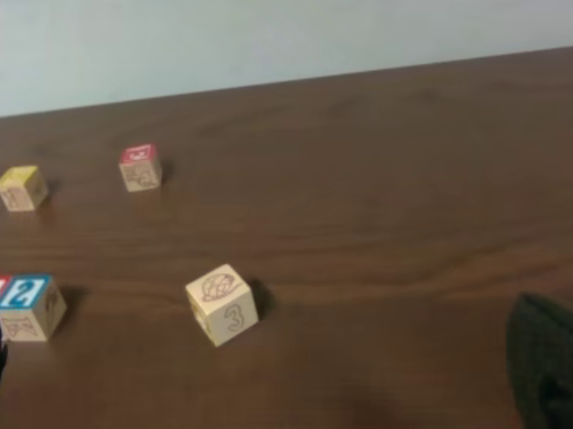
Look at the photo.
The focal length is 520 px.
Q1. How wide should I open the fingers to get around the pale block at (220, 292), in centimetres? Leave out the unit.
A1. 3.5

